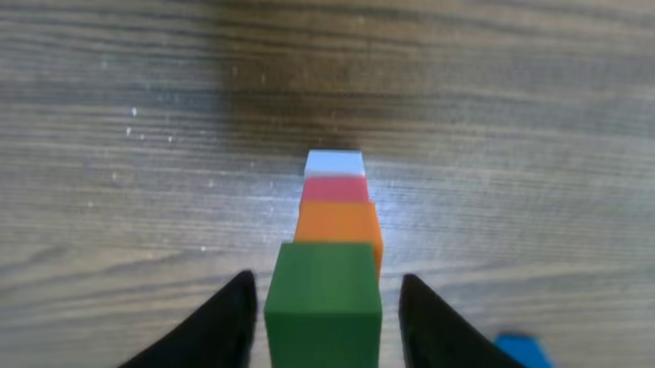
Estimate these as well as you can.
- If your eyes travel down the frame, which of the white cube seen at x=335, y=162 or the orange cube seen at x=343, y=222 is the final one they meet?
[A] the white cube [B] the orange cube
- B
- If you scatter-plot the objects' pixel coordinates on matplotlib's default y-up axes without inverting them, which of the green cube seen at x=322, y=300 or the white cube seen at x=335, y=162 is plotted lower?
[A] the green cube [B] the white cube
- B
- A gripper starting at the camera moves straight at a fixed speed. Which of the green cube seen at x=322, y=300 or the white cube seen at x=335, y=162 takes more time to reach?
[A] the white cube [B] the green cube
- A
